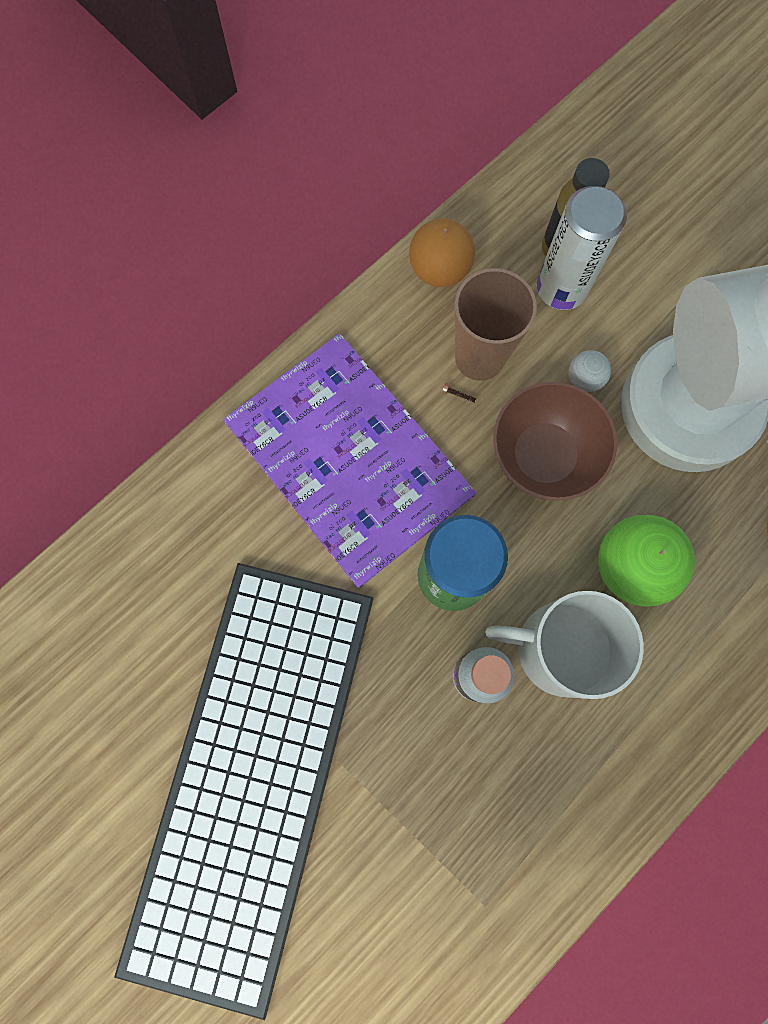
**Question:** What's the camera depth reading for the book near (349, 459)? No need to be exact.
**Answer:** around 74 cm

**Question:** What's the range from the camera to the can near (462, 562)? No need to be exact.
**Answer:** around 61 cm

**Question:** Compute the norm of the vector from the can near (462, 562) to the bottle near (483, 675). No need to be exact.
**Answer:** around 9 cm

**Question:** What margin of depth does the surface at (652, 361) have over the bottle near (483, 675)? No need to be exact.
**Answer:** around 12 cm

**Question:** What's the camera depth reading for the keyboard near (246, 793)? No need to be exact.
**Answer:** around 67 cm

**Question:** How far does the camera sit from the surface at (582, 233)? No need to be exact.
**Answer:** around 66 cm

**Question:** As seen in the photo, which lies farther from the camera: the surface at (308, 923) or the surface at (271, 329)?
**Answer:** the surface at (271, 329)

**Question:** distance camera the surface at (135, 52)
No need to be exact.
**Answer:** around 182 cm

